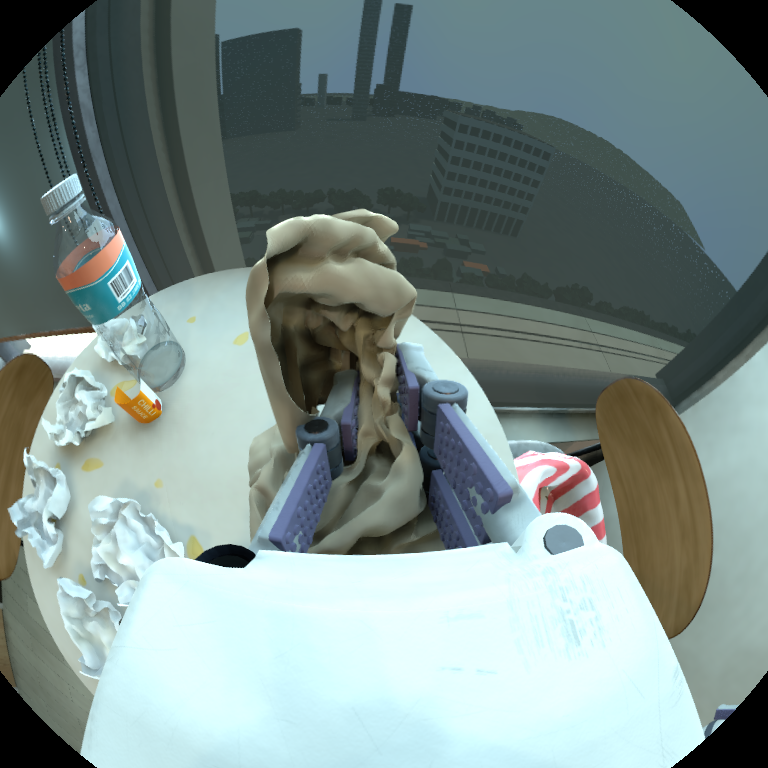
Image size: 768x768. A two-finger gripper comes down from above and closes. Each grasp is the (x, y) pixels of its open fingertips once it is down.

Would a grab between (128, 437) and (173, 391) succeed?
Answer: Yes

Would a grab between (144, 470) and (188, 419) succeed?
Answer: No

